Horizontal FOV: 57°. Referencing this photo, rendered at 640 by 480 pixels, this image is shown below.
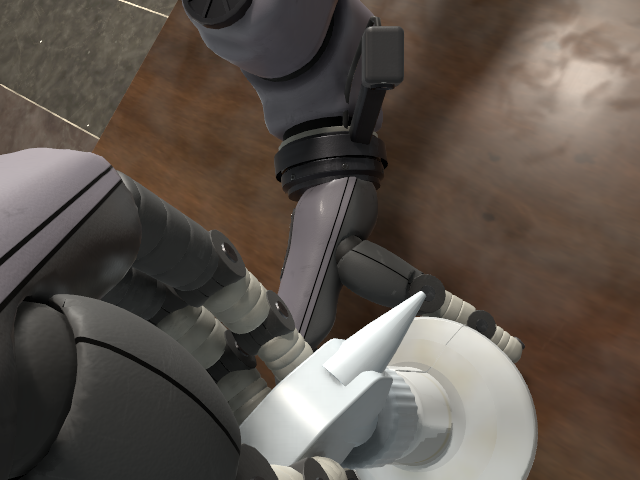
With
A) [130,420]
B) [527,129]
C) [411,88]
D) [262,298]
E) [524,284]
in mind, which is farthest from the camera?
[411,88]

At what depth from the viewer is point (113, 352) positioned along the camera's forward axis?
7.5 cm

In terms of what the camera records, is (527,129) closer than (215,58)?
Yes

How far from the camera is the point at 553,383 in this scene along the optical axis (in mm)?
336

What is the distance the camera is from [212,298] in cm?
16.0

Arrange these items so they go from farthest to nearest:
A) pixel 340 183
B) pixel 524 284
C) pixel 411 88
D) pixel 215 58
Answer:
1. pixel 215 58
2. pixel 411 88
3. pixel 524 284
4. pixel 340 183

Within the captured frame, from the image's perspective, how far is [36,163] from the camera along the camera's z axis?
100mm

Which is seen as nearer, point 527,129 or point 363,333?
point 363,333

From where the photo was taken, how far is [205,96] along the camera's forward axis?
500 mm

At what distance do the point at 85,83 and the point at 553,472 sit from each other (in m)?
1.761

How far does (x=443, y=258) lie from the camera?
1.248 ft

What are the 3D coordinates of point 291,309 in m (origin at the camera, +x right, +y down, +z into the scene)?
(-0.014, 0.035, 0.299)

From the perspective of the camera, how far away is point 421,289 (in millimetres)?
310

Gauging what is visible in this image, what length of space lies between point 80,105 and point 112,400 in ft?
6.083

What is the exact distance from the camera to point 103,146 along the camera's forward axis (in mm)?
535

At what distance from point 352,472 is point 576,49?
0.293 meters

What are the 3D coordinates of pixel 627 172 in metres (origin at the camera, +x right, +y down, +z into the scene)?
(0.181, -0.040, 0.348)

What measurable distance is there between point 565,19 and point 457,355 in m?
0.249

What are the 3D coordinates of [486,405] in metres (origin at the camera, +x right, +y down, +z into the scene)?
(0.073, 0.072, 0.259)

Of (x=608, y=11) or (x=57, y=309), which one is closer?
(x=57, y=309)

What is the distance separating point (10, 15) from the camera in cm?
201.0

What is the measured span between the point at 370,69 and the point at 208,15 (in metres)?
0.080

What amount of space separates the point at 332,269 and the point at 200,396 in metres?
0.221
